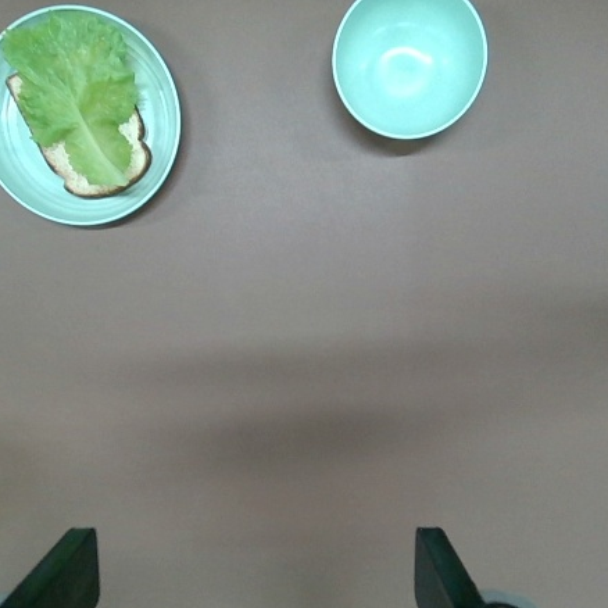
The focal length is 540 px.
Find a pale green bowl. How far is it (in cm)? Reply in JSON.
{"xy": [408, 60], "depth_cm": 50.7}
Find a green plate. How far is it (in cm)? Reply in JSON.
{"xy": [14, 160], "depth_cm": 53.1}
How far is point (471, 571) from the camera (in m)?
0.618
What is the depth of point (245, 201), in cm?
54.7
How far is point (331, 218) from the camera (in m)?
0.549
